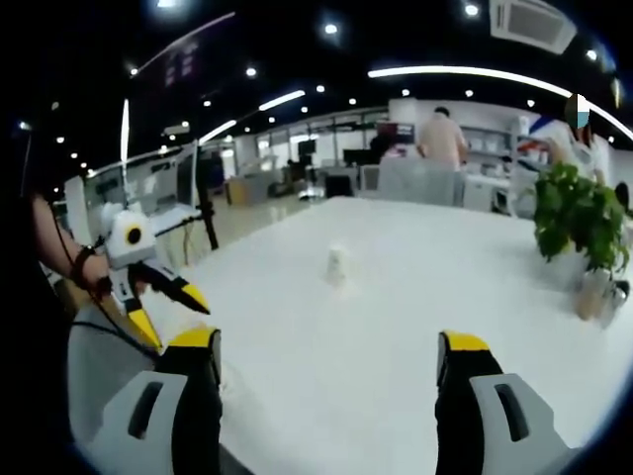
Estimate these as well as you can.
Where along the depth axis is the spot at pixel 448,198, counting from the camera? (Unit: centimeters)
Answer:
Estimated at 96.5 cm.
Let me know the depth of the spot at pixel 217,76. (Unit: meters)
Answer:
Its depth is about 2.522 m.
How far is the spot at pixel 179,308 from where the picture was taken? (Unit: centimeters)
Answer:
I'd estimate 38.1 cm.
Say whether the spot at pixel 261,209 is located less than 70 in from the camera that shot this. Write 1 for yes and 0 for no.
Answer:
0
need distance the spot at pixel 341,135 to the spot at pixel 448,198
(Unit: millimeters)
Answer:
About 4970 mm.
